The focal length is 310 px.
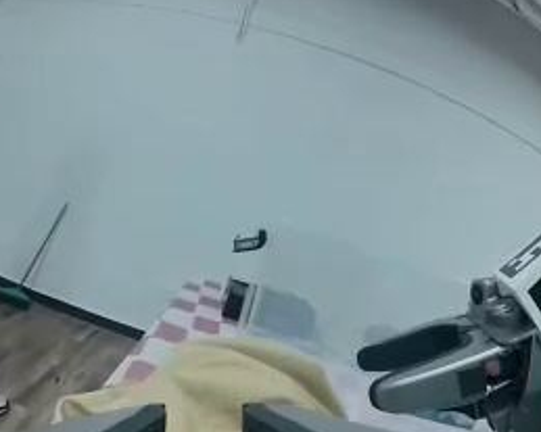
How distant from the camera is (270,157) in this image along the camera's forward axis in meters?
1.861

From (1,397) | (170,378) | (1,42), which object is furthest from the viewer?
(1,42)

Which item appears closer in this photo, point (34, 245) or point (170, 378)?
point (170, 378)

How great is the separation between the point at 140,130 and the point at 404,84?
1.651 metres

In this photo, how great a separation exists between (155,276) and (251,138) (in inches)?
39.94

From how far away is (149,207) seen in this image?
1779mm

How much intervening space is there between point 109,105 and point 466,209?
2363mm

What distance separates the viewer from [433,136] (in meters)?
1.978

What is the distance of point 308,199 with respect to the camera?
189.8cm

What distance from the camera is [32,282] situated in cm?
168.8

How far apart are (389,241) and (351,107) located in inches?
33.14

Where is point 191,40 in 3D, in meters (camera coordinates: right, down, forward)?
(-0.443, -1.082, 1.776)

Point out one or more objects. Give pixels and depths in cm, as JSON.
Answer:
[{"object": "cloth", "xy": [230, 412], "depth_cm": 21.7}]

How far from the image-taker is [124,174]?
5.745ft

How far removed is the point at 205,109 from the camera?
180.4 cm

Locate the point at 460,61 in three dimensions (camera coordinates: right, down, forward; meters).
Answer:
(1.315, -1.057, 1.990)

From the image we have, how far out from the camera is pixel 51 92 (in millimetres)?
1663

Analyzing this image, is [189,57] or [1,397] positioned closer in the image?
[1,397]
